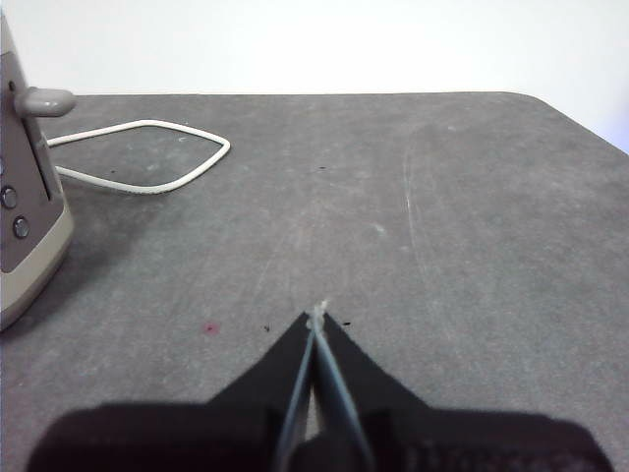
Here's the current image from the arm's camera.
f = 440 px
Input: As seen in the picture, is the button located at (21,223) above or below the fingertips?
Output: The button located at (21,223) appears above the fingertips in the picture.
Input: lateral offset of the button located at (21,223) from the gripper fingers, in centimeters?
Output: Roughly 18.2 centimeters left.
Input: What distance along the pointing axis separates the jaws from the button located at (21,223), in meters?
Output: About 0.138 meters along the axis.
